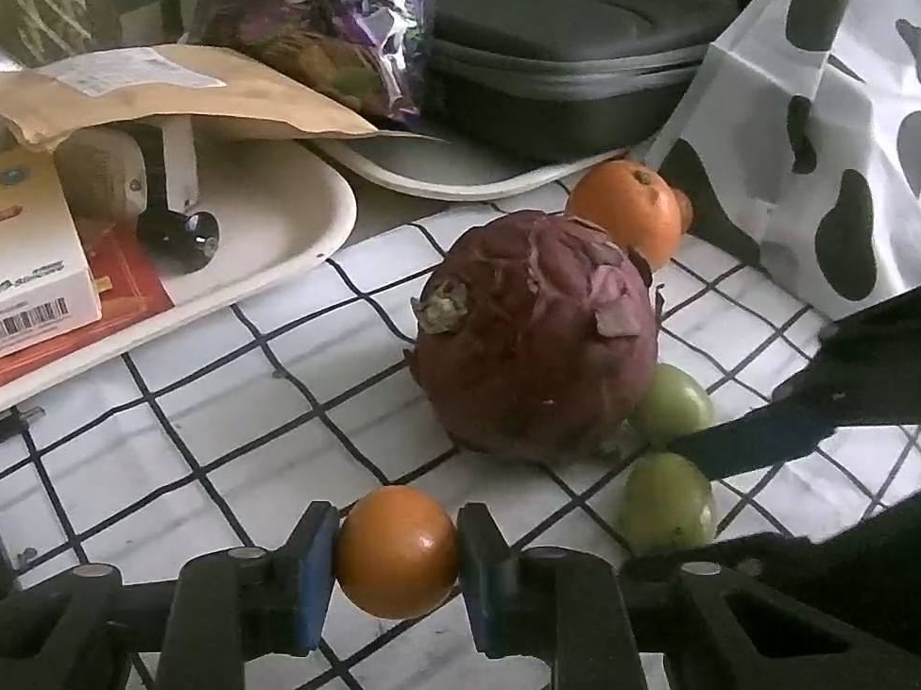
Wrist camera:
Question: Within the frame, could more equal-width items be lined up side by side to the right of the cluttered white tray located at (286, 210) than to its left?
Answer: Yes

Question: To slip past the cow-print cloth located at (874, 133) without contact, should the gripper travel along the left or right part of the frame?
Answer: Left

